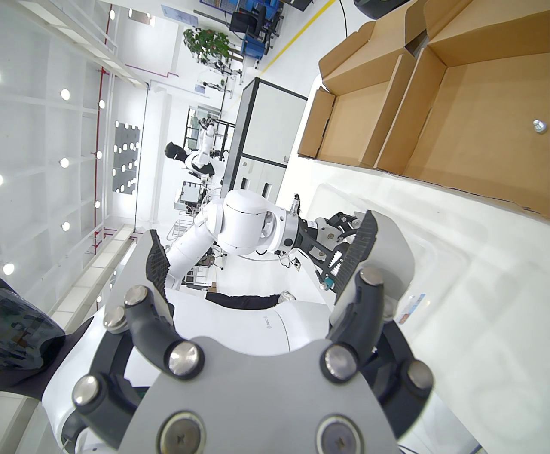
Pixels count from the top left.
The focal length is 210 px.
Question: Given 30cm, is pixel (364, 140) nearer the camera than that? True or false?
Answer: false

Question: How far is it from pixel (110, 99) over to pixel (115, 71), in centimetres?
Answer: around 69.1cm

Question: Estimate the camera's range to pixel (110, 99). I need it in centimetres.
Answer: around 507.2cm

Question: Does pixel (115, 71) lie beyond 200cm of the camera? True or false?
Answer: true

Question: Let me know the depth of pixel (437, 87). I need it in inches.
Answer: around 13.1in

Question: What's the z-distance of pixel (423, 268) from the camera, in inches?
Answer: around 12.7in

